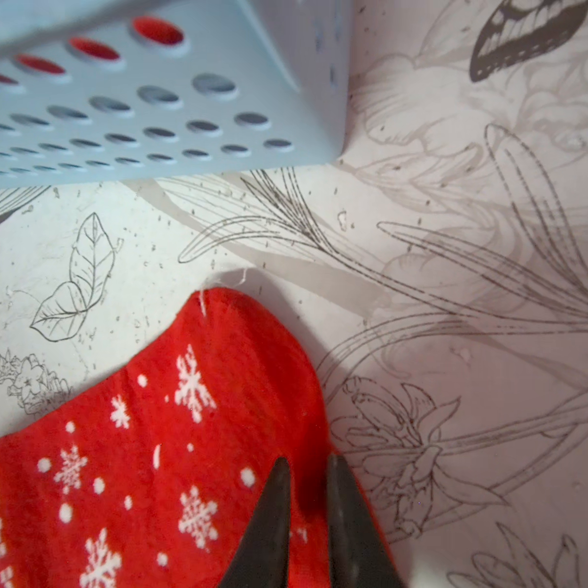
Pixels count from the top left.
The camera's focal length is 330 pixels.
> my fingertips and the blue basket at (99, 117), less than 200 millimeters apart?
Yes
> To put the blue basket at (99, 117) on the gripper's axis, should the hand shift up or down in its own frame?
Up
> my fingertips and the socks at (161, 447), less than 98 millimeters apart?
Yes
